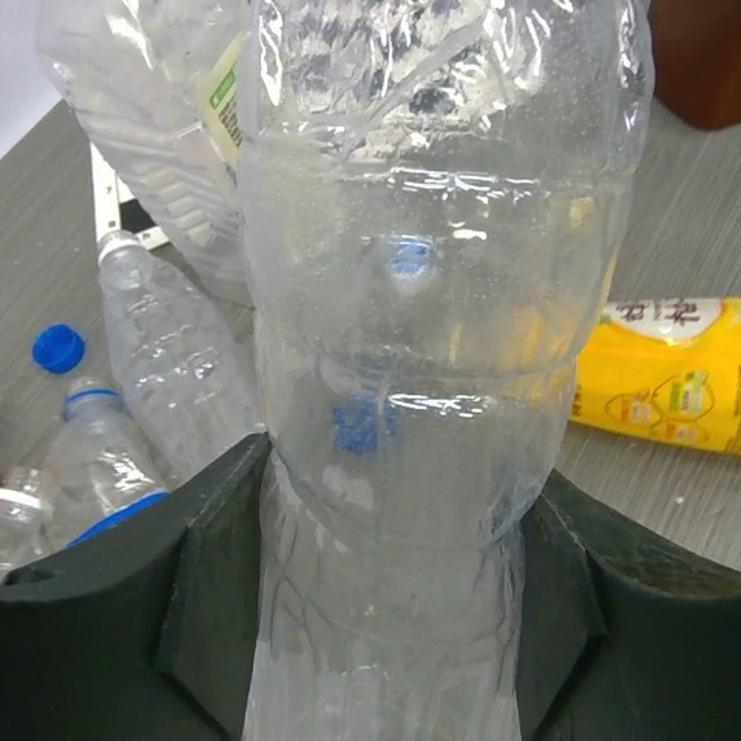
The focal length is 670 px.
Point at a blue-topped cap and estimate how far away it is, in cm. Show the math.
Position in the image: (59, 343)
Opposite edges: (41, 367), (76, 332)
Span in the image = √((76 - 41)² + (367 - 332)²) = 49 px
Actual span ≈ 3.0 cm
Depth = focal length × actual span / span in the image = 670 × 3.0 / 49 = 41.0 cm
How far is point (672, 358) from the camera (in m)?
0.29
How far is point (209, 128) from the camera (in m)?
0.29
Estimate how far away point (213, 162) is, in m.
0.30
